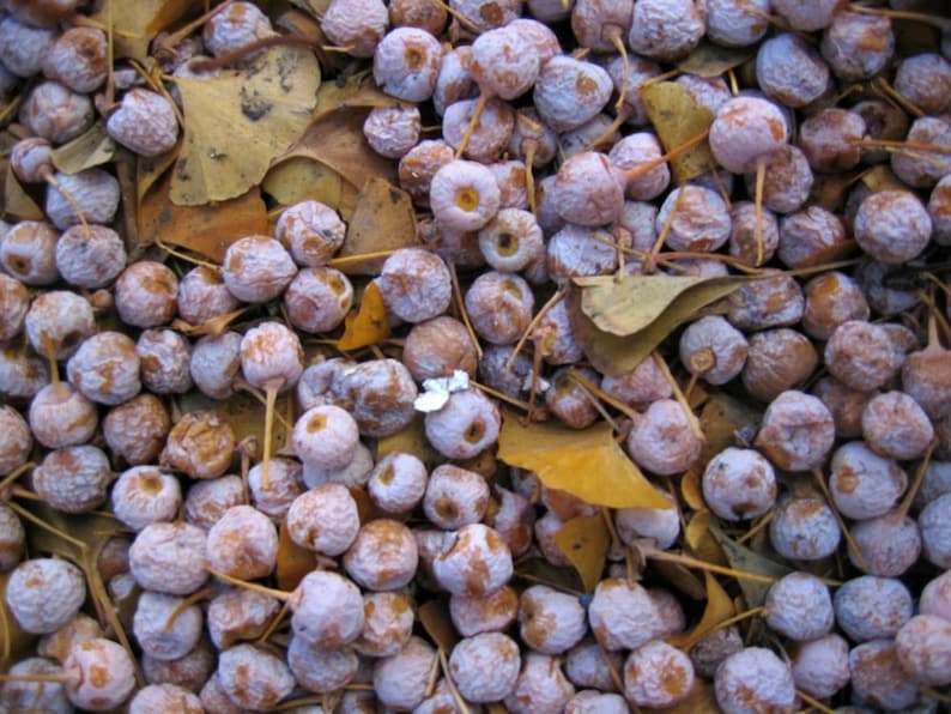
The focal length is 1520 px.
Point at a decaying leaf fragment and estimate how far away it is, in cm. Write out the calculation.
Position in the image: (636, 314)
Edges: (576, 333), (756, 278)
Span in pixels = √((756 − 576)² + (333 − 278)²) = 188 px
Physical span ≈ 5.7 cm
Distance from the camera = focal length × physical span ÷ span in pixels = 1520 × 5.7 ÷ 188 = 46.1 cm
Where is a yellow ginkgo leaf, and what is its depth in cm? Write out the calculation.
Position in the image: (577, 463)
Edges: (501, 431), (670, 504)
Span in pixels = √((670 − 501)² + (504 − 431)²) = 184 px
Physical span ≈ 5.5 cm
Distance from the camera = focal length × physical span ÷ span in pixels = 1520 × 5.5 ÷ 184 = 45.4 cm
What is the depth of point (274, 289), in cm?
46.9
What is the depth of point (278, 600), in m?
0.453
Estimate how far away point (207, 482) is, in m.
0.467
